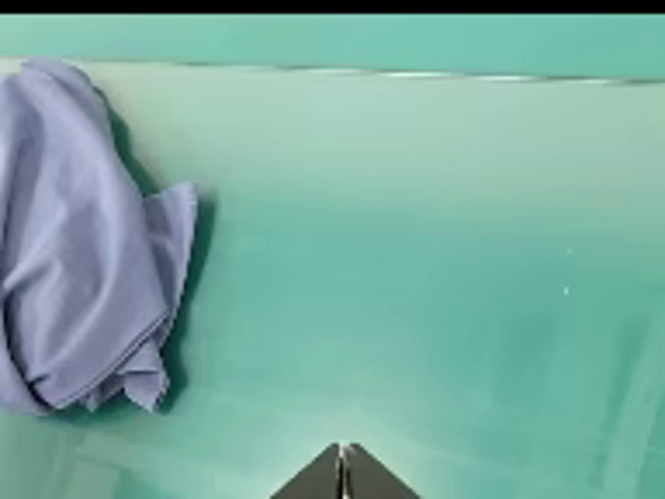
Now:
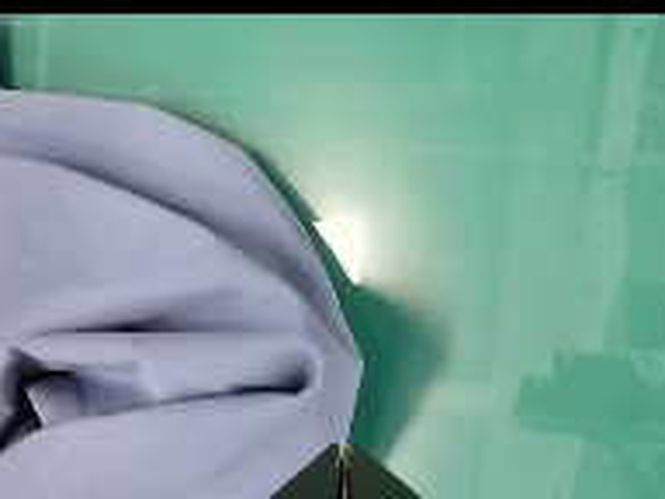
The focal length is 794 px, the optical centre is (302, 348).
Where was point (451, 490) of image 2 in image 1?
out of view
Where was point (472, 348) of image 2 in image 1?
out of view
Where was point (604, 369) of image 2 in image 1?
out of view
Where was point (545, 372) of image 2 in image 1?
out of view
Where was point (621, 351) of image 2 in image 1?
out of view
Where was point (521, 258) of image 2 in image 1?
out of view
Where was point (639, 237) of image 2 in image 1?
out of view
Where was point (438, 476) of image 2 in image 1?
out of view
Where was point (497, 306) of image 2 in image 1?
out of view
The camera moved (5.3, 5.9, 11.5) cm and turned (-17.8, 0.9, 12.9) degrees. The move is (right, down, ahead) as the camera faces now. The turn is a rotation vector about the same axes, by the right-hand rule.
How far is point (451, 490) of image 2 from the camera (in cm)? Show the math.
Same point in image 1: out of view, so can't triangulate
Depth ≈ 35.3 cm
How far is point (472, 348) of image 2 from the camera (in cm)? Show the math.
Same point in image 1: out of view, so can't triangulate
Depth ≈ 34.6 cm
